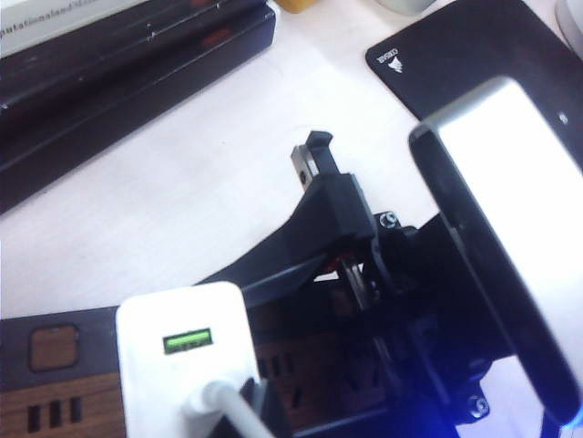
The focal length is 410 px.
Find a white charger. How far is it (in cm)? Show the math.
Pixel: (185, 344)
Endpoints: (120, 374), (255, 358)
Span in pixels = sqrt((255 - 120)^2 + (374 - 358)^2) = 136 px
Physical span: about 3.3 cm
Depth = focal length * physical span / span in pixels = 410 * 3.3 / 136 = 9.9 cm
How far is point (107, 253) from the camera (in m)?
0.206
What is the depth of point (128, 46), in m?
0.204
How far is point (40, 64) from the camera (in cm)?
17.9
